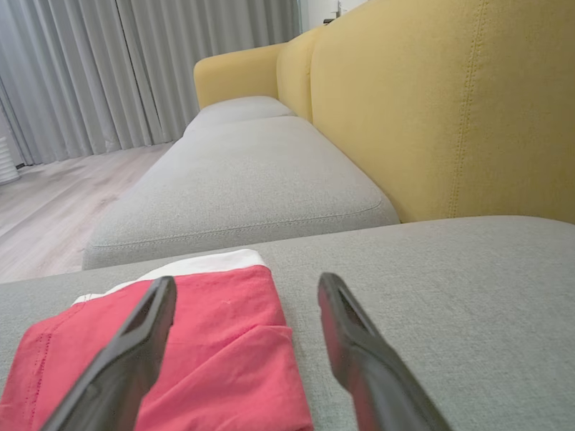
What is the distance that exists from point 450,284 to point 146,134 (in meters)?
3.649

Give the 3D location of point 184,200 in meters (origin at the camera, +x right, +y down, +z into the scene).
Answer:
(-0.188, -0.028, 0.637)

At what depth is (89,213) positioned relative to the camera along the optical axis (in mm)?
1774

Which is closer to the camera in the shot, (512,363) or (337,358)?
(337,358)

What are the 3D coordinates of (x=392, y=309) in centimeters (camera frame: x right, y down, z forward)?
(7.8, 7.1, 27.0)

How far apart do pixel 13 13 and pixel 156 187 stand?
3.541m

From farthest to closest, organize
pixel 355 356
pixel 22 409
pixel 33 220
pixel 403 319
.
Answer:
1. pixel 33 220
2. pixel 403 319
3. pixel 22 409
4. pixel 355 356

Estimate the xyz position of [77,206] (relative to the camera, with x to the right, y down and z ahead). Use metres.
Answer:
(-1.208, -0.061, 1.921)

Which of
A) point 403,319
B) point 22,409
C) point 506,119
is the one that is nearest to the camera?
point 22,409

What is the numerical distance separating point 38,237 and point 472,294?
5.946 feet

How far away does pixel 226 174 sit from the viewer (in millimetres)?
733

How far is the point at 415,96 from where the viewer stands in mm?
619

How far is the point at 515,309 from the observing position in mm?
267

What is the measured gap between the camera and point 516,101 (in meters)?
0.511

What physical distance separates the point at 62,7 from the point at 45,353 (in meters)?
3.877

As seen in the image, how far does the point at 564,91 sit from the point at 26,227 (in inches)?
81.44

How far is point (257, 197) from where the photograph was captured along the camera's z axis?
61.8 cm

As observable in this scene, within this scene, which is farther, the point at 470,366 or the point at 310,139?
the point at 310,139

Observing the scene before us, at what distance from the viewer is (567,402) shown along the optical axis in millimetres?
192

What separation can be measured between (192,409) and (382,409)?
0.134m

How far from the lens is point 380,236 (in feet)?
1.342

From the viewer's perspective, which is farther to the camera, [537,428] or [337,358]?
[537,428]

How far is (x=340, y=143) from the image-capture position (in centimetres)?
109.5
